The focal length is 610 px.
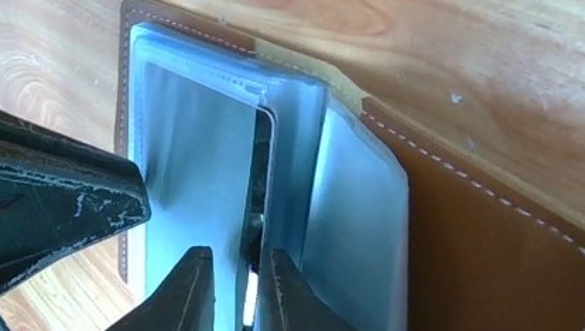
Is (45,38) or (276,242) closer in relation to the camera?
(276,242)

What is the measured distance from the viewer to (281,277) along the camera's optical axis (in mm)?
116

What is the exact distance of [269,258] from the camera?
13.1 centimetres

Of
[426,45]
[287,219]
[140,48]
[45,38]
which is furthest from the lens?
[45,38]

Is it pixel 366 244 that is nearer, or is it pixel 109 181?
pixel 366 244

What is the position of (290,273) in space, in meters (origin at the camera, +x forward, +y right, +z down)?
(0.119, -0.001, 0.021)

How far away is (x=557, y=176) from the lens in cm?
10.9

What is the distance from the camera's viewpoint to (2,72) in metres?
0.279

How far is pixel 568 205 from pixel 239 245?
0.073m

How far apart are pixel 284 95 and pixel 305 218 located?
0.095 ft

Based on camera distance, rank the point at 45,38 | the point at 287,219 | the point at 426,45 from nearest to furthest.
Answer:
the point at 426,45
the point at 287,219
the point at 45,38

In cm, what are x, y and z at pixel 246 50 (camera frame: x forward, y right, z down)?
(15.6, -1.2, -2.9)

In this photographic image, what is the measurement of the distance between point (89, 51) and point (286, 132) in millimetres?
111

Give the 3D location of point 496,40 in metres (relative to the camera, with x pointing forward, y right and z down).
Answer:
(0.111, 0.035, -0.022)

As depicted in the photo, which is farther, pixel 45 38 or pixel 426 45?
pixel 45 38

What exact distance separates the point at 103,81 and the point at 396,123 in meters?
0.123

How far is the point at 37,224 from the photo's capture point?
15.3cm

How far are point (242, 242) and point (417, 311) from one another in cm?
4.4

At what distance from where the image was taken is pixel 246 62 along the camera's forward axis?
147 mm

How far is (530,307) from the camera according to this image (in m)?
0.117

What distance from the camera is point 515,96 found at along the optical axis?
11.1 cm

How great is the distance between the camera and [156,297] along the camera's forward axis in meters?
0.104

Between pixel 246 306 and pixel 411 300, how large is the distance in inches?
1.64
